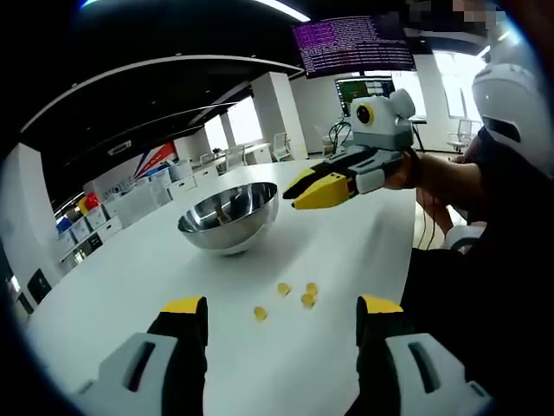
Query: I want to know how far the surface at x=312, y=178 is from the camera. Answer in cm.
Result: roughly 21 cm
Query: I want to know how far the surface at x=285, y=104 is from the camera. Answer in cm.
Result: roughly 391 cm
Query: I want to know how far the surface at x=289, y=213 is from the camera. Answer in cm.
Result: roughly 43 cm
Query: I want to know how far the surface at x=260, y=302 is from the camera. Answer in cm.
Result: roughly 21 cm
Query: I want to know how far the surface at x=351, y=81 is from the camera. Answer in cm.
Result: roughly 72 cm
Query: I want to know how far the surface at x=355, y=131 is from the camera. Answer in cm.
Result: roughly 21 cm
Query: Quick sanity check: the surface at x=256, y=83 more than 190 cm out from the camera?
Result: yes
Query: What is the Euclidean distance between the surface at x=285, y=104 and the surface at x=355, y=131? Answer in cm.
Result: roughly 446 cm
